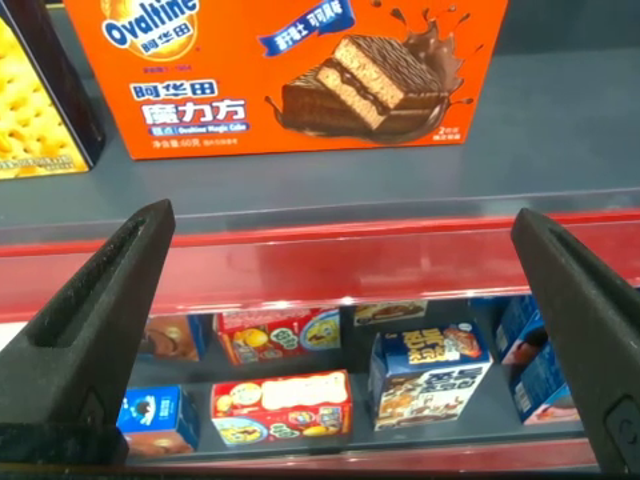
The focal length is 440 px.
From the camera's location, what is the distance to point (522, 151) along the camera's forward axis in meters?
0.23

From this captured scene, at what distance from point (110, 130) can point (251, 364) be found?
0.41 metres

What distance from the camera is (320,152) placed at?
232mm

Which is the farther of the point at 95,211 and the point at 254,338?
the point at 254,338

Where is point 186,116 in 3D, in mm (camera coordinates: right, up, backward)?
(-65, 59, -209)

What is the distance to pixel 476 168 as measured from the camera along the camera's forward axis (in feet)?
0.74

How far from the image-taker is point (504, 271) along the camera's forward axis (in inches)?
8.32

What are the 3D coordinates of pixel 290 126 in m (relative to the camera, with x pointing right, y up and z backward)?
(-0.015, 0.057, -0.218)

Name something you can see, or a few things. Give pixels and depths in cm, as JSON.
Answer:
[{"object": "orange wafer pack", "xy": [280, 74], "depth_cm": 19.7}, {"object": "red shelf lip", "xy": [308, 267], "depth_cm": 20.5}]

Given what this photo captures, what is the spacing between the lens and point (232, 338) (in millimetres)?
536

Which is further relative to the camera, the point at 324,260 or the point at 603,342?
the point at 324,260

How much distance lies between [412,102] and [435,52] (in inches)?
0.99

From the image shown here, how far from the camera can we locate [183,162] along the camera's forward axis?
0.747 feet

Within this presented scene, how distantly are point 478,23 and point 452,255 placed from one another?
0.10m

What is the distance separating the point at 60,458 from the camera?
65 mm

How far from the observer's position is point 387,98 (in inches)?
8.29

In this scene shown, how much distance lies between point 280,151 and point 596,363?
0.18m

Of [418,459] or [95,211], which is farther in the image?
[418,459]
